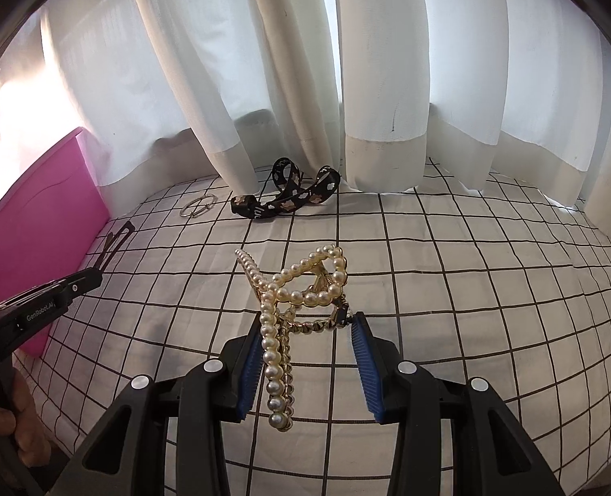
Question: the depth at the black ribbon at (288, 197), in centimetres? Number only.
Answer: 24.3

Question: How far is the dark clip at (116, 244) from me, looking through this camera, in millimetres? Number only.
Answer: 297

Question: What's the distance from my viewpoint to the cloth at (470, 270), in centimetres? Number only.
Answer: 18.7

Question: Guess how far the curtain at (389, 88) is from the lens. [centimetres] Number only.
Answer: 18.5

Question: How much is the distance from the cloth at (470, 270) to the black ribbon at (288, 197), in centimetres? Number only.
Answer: 18.7

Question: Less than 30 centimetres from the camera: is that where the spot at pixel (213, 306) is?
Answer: Yep

